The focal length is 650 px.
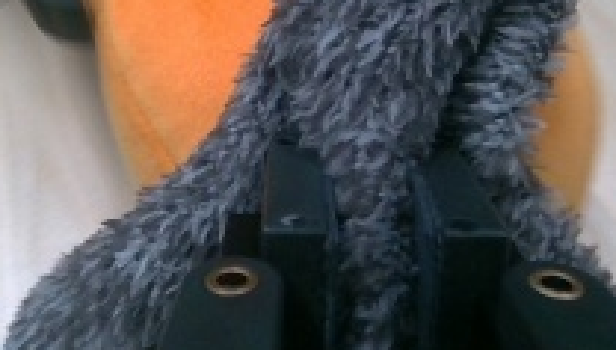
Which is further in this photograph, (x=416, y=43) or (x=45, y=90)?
(x=45, y=90)

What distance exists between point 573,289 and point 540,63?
36 mm

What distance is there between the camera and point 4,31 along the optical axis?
25.7 cm

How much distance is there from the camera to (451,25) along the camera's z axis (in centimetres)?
8.5

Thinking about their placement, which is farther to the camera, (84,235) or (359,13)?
(84,235)

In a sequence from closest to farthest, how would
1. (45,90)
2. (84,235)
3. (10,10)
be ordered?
(84,235) → (45,90) → (10,10)

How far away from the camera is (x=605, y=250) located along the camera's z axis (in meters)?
0.198

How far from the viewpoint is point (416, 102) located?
0.276 ft

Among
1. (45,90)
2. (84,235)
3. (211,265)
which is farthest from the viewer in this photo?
(45,90)

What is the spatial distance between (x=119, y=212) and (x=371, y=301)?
145mm

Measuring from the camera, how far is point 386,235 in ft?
0.267

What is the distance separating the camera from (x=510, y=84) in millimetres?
90

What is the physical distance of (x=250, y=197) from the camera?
3.47 inches

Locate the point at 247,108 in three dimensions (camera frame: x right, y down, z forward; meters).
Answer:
(-0.009, -0.010, 0.091)

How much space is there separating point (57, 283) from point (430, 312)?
0.053 m

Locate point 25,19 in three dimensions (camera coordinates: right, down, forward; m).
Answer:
(-0.118, -0.065, 0.261)

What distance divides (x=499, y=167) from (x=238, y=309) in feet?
0.148

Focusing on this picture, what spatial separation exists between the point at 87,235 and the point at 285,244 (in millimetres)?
148

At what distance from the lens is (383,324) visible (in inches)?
3.11

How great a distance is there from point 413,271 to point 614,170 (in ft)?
0.524

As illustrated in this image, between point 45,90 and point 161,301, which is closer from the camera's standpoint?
point 161,301

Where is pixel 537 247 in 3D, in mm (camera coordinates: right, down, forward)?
(32, 10, 92)

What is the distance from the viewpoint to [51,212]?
8.19 inches
